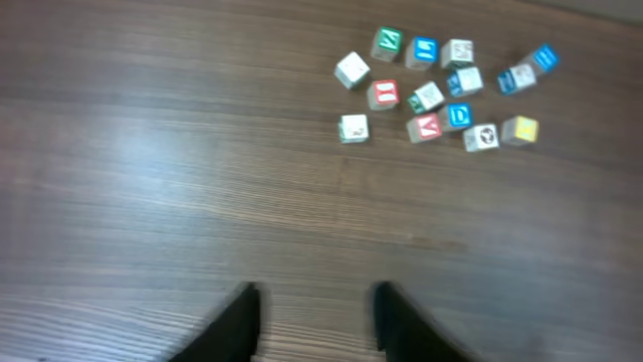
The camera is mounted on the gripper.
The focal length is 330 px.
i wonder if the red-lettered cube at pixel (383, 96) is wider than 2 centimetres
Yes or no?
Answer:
Yes
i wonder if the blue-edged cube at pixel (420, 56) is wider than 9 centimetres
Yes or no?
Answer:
No
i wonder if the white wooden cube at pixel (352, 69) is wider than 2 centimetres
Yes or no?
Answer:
Yes
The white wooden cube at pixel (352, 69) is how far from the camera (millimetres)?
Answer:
Approximately 420 millimetres
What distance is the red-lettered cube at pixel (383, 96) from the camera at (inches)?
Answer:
Approximately 16.5 inches
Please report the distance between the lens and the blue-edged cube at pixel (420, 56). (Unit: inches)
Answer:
Approximately 17.0 inches
